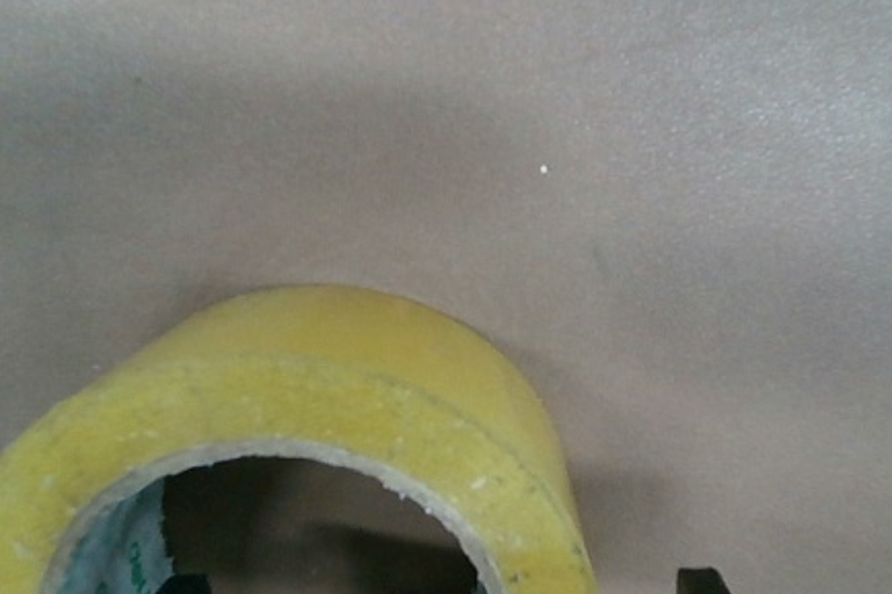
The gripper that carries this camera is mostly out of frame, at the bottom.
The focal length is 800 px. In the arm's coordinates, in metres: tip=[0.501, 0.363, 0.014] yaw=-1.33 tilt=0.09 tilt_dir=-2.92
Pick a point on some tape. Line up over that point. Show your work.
Tape: pixel (362, 381)
Where the gripper would land: (449, 550)
Gap right in the image ~ -0.009 m
Gap up in the image ~ 0.056 m
Image right, in the arm's axes = (cos(yaw), sin(yaw)) = (cos(-1.33), sin(-1.33)) = (0.238, -0.971)
Image up, in the arm's axes = (-sin(yaw), cos(yaw)) = (0.971, 0.238)
Move = gap right * image right + gap up * image up = -0.009 * (0.238, -0.971) + 0.056 * (0.971, 0.238) = (0.052, 0.022) m
Goal = tip + move = (0.501, 0.363) + (0.052, 0.022) = (0.553, 0.385) m
Distance to move = sqrt(0.052**2 + 0.022**2) = 0.056 m
Lined up before the move (within 0.02 m)? 0.056 >= 0.02, so no
